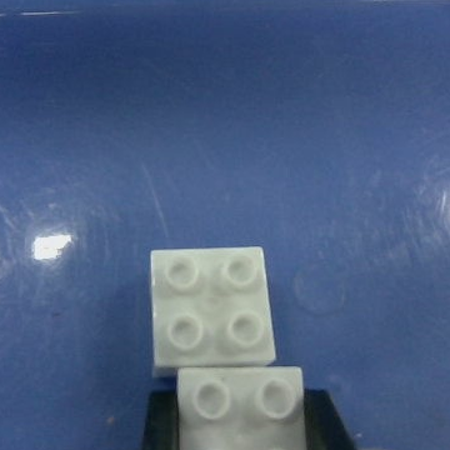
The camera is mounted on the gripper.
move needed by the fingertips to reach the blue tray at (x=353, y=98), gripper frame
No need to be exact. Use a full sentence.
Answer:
Head 2 inches to the right, 4 inches up and 3 inches forward.
